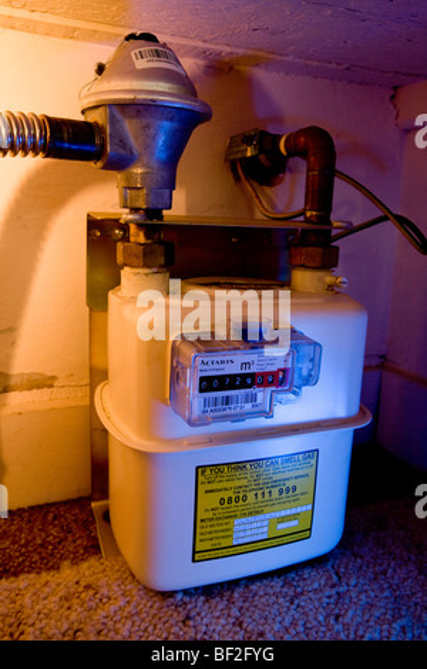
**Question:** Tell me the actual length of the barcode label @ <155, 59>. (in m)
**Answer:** 0.040 m.

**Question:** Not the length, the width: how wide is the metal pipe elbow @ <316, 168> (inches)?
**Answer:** 1.9 in.

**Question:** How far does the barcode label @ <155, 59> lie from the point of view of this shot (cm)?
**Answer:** 62.4 cm.

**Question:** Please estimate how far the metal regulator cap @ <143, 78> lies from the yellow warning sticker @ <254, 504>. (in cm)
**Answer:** 37.1 cm.

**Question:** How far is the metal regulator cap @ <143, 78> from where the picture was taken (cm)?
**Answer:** 61.0 cm.

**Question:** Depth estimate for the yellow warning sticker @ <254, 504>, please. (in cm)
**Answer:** 64.9 cm.

